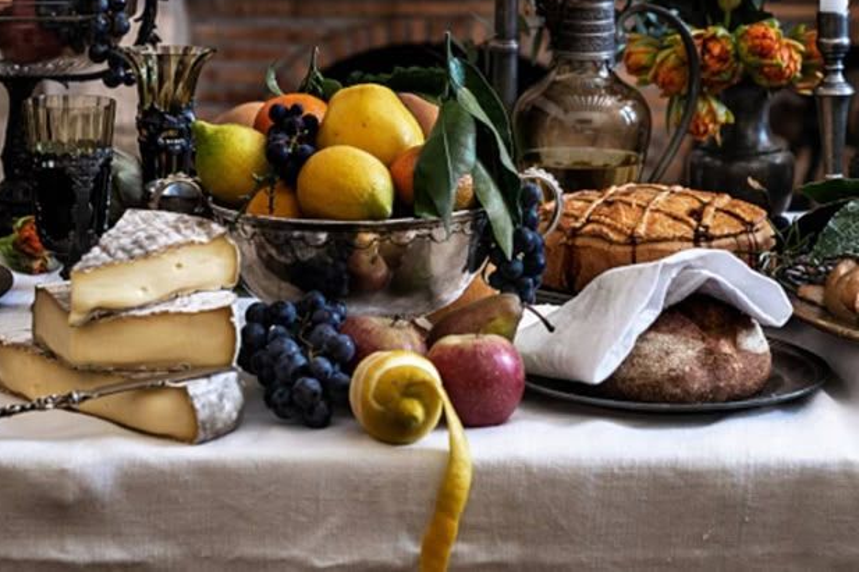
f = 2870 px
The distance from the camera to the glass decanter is 272 cm.
